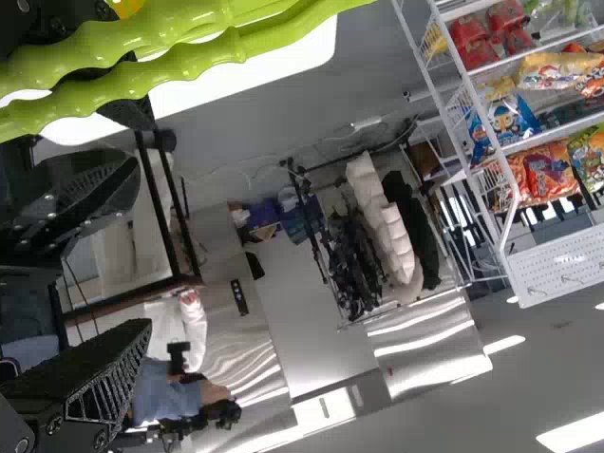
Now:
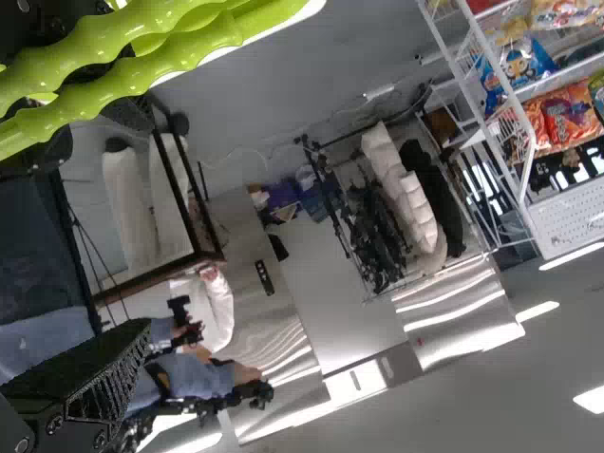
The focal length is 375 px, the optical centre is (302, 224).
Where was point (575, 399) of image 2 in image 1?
[538, 438]
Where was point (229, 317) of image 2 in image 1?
[201, 344]
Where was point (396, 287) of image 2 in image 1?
[371, 315]
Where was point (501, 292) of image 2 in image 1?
[471, 322]
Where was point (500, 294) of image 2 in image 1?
[470, 325]
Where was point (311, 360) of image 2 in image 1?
[280, 381]
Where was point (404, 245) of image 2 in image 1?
[381, 274]
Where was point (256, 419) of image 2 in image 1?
[219, 442]
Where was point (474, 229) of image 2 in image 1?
[449, 262]
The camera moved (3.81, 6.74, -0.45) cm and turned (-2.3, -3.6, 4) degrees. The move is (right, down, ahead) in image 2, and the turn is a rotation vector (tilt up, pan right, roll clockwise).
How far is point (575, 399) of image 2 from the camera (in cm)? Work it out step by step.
In image 1: (538, 438)
Lens distortion: small
Corrected for the turn = (538, 438) rotated by (2.3, 3.6, -4) degrees = (581, 409)
Parallax in y = 409 - 399 = 10 px
Pixels from centre = 409 - 224 = 185 px
Depth = (focal length × move down - pixels from centre × move ahead) / parallax = (375 × 6.74 - 185 × (-0.45)) / 10 = (2527.5 - (-83.25)) / 10 = 2610.75 / 10 = 261.1 cm
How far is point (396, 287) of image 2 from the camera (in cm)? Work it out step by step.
In image 1: (371, 315)
Lens distortion: small
Corrected for the turn = (371, 315) rotated by (2.3, 3.6, -4) degrees = (401, 295)
Parallax in y = 295 - 287 = 8 px, too small to triangulate
Estimated depth ≈ 338.1 cm
